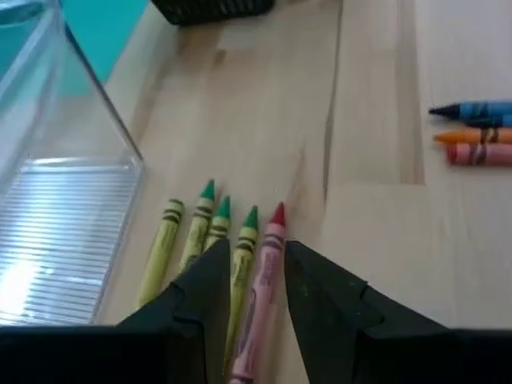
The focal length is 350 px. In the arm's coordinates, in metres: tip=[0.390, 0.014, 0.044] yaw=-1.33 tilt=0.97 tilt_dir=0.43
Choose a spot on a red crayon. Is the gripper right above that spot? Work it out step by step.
Red crayon: pixel (251, 339)
Where the gripper would land: (281, 302)
Gap right in the image ≈ -0.013 m
Gap up in the image ≈ -0.015 m
Image right, in the arm's axes = (cos(yaw), sin(yaw)) = (cos(-1.33), sin(-1.33)) = (0.238, -0.971)
Image up, in the arm's axes = (-sin(yaw), cos(yaw)) = (0.971, 0.238)
Move = gap right × image right + gap up × image up = -0.013 × (0.238, -0.971) + (-0.015) × (0.971, 0.238) = (-0.018, 0.009) m
New position = tip + move = (0.390, 0.014) + (-0.018, 0.009) = (0.372, 0.023) m
Length of the move = √((-0.018)² + 0.009²) = 0.02012 m
Lined up (within 0.02 m)? 0.02012 ≥ 0.02, so no
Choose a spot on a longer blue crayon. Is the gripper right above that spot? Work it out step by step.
Longer blue crayon: pixel (474, 110)
Where the gripper would land: (281, 302)
Gap right in the image ≈ 0.102 m
Gap up in the image ≈ 0.080 m
Image right, in the arm's axes = (cos(yaw), sin(yaw)) = (cos(-1.33), sin(-1.33)) = (0.238, -0.971)
Image up, in the arm's axes = (-sin(yaw), cos(yaw)) = (0.971, 0.238)
Move = gap right × image right + gap up × image up = 0.102 × (0.238, -0.971) + 0.080 × (0.971, 0.238) = (0.102, -0.080) m
New position = tip + move = (0.390, 0.014) + (0.102, -0.080) = (0.492, -0.066) m
Length of the move = √(0.102² + (-0.080)²) = 0.130 m
Lined up (within 0.02 m)? 0.130 ≥ 0.02, so no
